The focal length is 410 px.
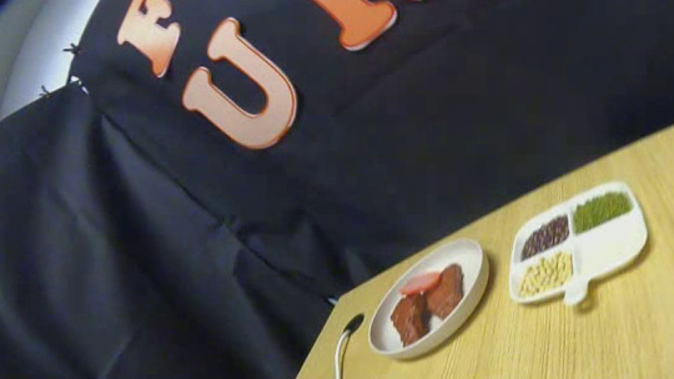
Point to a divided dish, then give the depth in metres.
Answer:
(579, 241), 0.355 metres

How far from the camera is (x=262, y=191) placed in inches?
43.03

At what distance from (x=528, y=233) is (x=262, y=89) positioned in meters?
0.661

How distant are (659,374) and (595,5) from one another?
561 millimetres

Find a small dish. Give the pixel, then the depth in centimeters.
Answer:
[429,297], 49.7 centimeters

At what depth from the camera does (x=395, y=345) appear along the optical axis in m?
0.478

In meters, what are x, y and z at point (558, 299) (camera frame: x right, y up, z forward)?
(0.202, -0.112, 0.323)

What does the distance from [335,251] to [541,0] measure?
0.843 m

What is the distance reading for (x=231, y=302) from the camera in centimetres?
108.5

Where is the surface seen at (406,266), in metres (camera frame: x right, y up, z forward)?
(0.126, -0.161, 0.729)

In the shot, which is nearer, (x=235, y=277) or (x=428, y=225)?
(x=428, y=225)

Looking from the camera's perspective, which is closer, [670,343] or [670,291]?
[670,343]

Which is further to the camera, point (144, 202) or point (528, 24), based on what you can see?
point (144, 202)

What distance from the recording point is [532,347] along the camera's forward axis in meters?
0.298

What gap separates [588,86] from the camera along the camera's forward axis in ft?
1.706

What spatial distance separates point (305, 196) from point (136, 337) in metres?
0.599

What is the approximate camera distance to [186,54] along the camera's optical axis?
948 millimetres

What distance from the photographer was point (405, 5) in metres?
0.612

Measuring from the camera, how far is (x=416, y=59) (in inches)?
25.86
